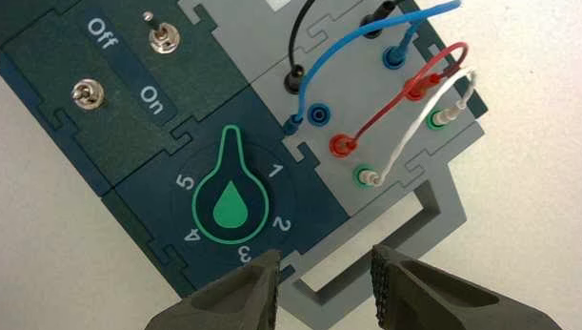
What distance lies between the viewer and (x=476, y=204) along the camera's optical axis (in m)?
0.327

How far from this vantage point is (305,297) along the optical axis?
0.239m

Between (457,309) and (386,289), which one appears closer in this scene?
(457,309)

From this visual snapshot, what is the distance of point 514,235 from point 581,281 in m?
0.074

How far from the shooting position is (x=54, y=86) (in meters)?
0.231

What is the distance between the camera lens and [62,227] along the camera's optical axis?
315 mm

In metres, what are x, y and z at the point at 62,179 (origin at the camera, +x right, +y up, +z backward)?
(-0.175, -0.012, -0.316)

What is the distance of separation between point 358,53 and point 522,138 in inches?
7.16

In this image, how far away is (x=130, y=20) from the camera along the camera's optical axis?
234 millimetres

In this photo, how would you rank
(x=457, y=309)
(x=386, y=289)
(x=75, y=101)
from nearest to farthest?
(x=457, y=309), (x=386, y=289), (x=75, y=101)

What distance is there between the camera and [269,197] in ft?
0.768

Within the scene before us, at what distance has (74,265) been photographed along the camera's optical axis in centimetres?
31.4

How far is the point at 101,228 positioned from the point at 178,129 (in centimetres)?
13.6

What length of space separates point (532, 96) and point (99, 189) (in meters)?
0.331

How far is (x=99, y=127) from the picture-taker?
0.761 feet

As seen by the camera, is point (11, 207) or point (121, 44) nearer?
point (121, 44)

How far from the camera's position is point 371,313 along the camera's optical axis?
32.2cm

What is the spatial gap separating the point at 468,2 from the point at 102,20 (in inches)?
10.68

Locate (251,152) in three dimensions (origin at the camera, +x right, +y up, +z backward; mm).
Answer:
(-22, 7, -235)

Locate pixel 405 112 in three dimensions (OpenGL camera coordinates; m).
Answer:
(0.068, 0.031, -0.240)

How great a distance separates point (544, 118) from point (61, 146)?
0.354 meters

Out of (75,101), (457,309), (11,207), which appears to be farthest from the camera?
(11,207)

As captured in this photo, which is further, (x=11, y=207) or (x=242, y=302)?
(x=11, y=207)
